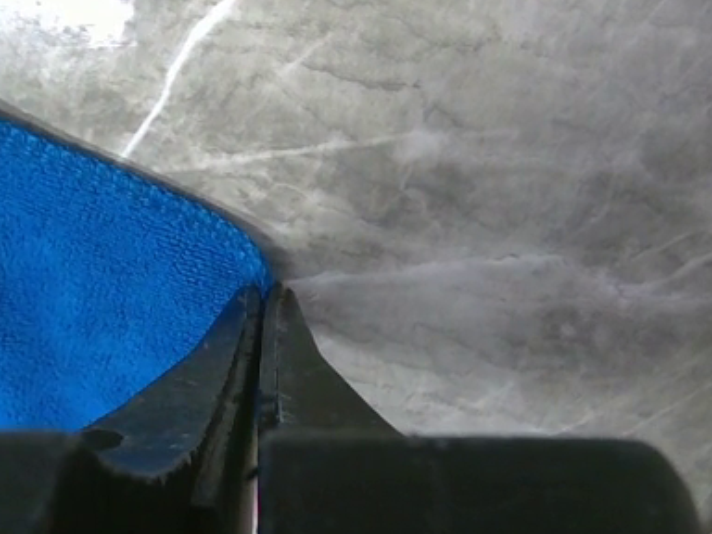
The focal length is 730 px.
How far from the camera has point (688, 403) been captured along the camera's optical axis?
0.533 ft

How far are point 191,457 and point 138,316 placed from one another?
92 mm

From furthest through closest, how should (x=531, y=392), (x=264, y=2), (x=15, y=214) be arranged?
(x=531, y=392) → (x=15, y=214) → (x=264, y=2)

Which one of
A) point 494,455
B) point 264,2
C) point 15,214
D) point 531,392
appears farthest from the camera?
point 531,392

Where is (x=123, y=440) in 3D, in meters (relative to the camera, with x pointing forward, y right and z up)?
(0.074, -0.024, -0.018)

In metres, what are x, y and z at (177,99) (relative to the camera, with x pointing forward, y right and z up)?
(0.126, -0.032, 0.030)

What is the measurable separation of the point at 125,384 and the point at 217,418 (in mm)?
89

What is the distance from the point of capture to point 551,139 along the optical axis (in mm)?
128

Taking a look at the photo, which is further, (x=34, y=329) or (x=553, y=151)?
(x=34, y=329)

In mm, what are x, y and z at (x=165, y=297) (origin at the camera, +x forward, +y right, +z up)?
(150, -40, -6)

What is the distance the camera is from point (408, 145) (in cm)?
12.9

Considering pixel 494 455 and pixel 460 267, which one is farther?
pixel 460 267

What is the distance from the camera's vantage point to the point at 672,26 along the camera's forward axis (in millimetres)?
115

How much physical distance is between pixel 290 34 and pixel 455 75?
0.093 ft

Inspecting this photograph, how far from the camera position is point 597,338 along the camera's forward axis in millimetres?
153

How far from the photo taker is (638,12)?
114 mm

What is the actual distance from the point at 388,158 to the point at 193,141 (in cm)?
3.6

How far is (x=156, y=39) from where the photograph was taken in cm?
12.0

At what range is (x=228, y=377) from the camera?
0.10 m

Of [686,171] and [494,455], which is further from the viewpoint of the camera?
[686,171]

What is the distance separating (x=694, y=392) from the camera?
16.0cm

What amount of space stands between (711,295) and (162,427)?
111 millimetres
